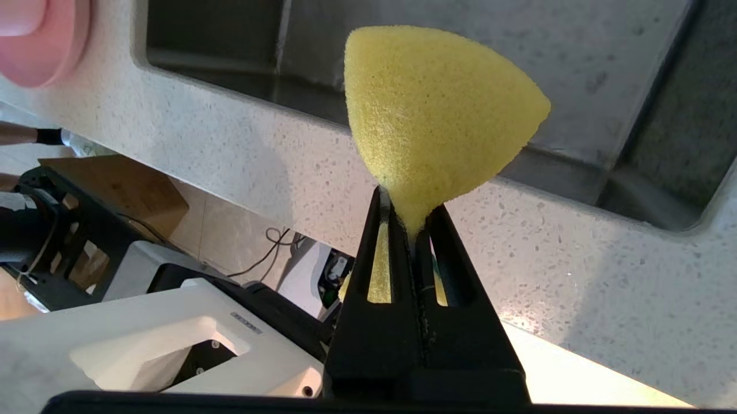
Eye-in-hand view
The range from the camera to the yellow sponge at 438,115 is 101 millimetres.
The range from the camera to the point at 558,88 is 431 millimetres.
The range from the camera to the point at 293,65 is 556 millimetres.
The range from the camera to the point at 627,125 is 423 millimetres.
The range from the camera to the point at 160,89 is 375 millimetres.
